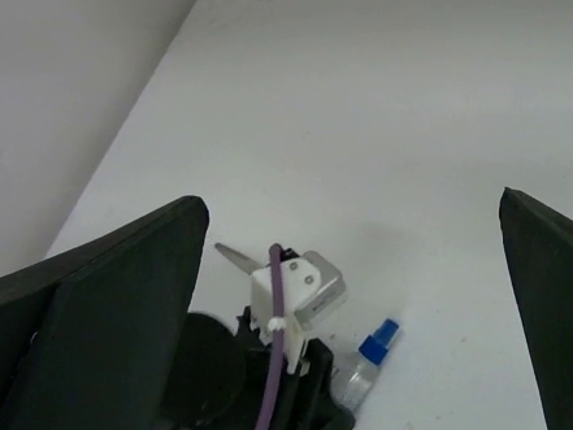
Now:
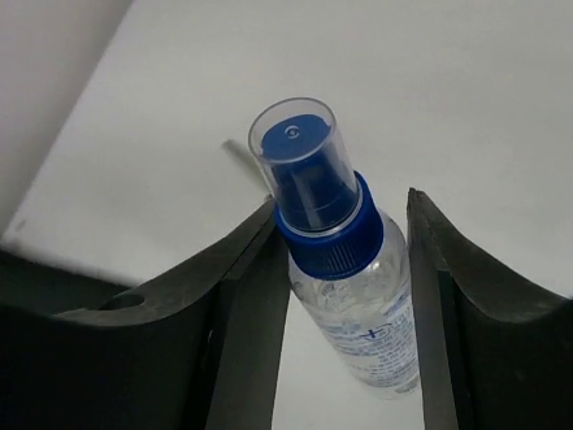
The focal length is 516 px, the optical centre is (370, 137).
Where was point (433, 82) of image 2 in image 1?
[387, 178]
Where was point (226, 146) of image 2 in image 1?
[217, 246]
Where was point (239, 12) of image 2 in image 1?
[219, 137]
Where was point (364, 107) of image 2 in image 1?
[334, 202]
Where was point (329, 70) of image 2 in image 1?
[302, 177]
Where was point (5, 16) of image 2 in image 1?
[1, 153]
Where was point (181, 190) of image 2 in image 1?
hidden
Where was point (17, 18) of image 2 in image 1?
[11, 155]
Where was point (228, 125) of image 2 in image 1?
[216, 231]
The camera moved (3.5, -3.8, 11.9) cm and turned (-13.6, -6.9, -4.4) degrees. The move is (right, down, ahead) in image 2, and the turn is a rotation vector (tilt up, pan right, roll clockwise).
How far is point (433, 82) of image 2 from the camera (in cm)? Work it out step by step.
Same point in image 1: (387, 178)
Lens distortion: small
With the camera's turn undone = (387, 178) rotated by (13.6, 6.9, 4.4) degrees = (452, 58)
Disparity in y = 58 - 82 = -24 px
Pixels from centre = 58 - 137 = -79 px
Depth = (focal length × move down - pixels from centre × move ahead) / disparity = (516 × (-3.8) - (-79) × 11.9) / (-24) = (-1960.8 - (-940.1)) / (-24) = -1020.7 / (-24) = 42.5 cm
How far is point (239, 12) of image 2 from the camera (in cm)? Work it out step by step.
Same point in image 1: (219, 137)
Lens distortion: small
With the camera's turn undone = (219, 137) rotated by (13.6, 6.9, 4.4) degrees = (286, 4)
Disparity in x = 286 - 239 = 47 px
Pixels from centre = 286 - 370 = -84 px
Depth = (focal length × move right - pixels from centre × move ahead) / disparity = (516 × 3.5 - (-84) × 11.9) / 47 = (1806 - (-999.6)) / 47 = 2805.6 / 47 = 59.7 cm
